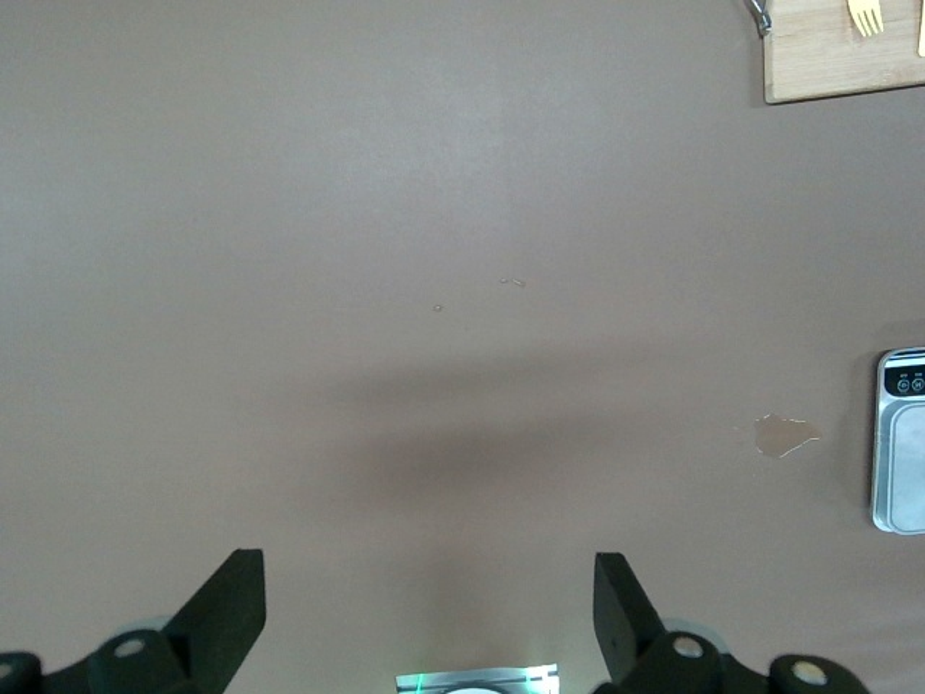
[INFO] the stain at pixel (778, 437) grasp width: 5.8 centimetres
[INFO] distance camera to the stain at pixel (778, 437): 60.3 centimetres
